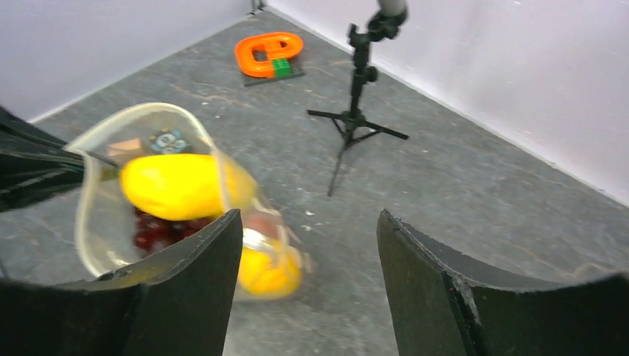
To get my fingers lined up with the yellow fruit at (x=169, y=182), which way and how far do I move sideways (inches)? 4.9 in to the left
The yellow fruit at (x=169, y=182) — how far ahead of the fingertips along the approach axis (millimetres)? ~93 mm
